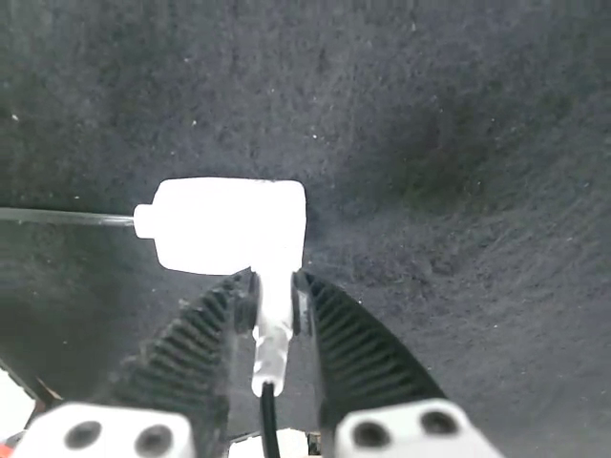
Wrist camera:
- distance from pixel (578,135) to pixel (115,413) (inches): 5
- estimated depth of the plug at (272,329) (inches): 5
- closest between pixel (578,135) and pixel (498,247): pixel (578,135)
- dist the white socket at (230,224) to pixel (300,95) (inches): 2
